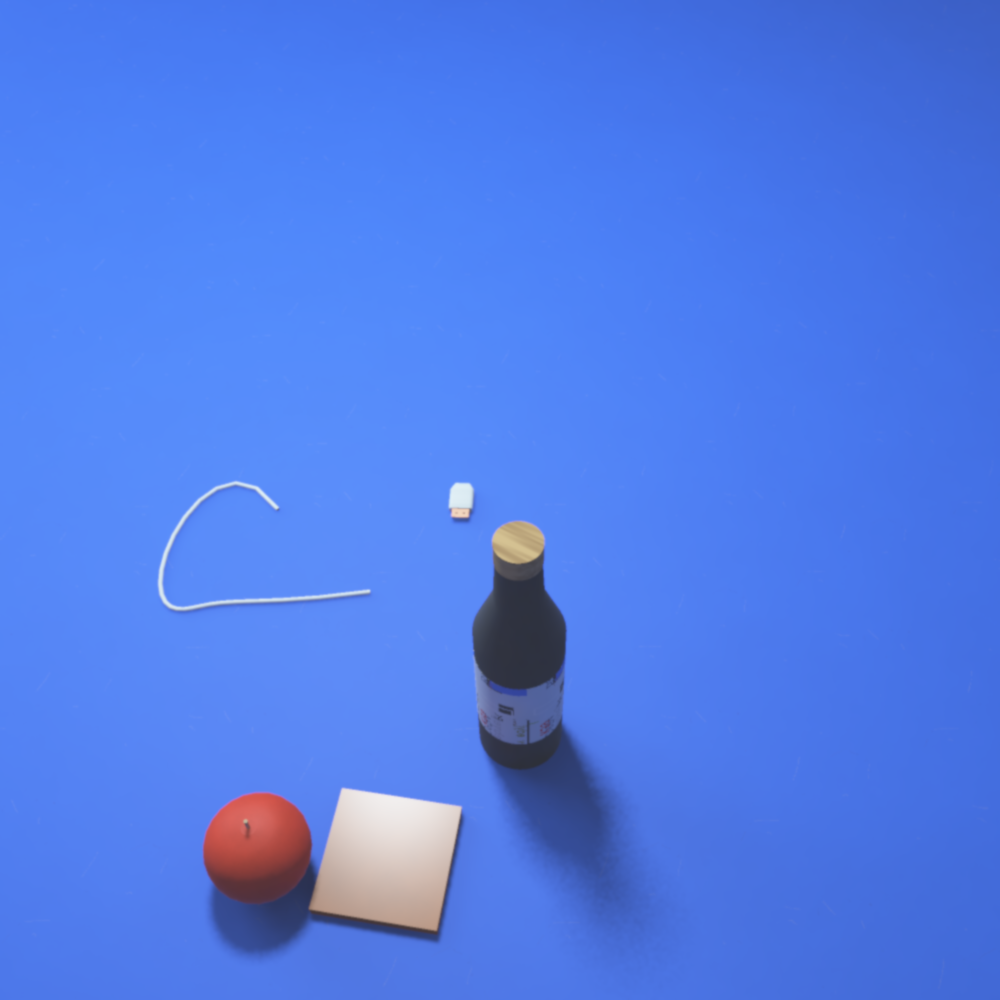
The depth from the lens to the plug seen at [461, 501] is 37.5 inches.
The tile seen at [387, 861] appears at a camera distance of 29.9 inches.
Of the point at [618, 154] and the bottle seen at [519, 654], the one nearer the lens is the bottle seen at [519, 654].
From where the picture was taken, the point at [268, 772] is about 31.9 inches away.
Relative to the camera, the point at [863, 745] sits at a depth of 32.1 inches.
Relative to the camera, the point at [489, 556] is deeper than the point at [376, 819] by 5.8 inches.
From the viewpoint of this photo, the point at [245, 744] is 32.4 inches away.
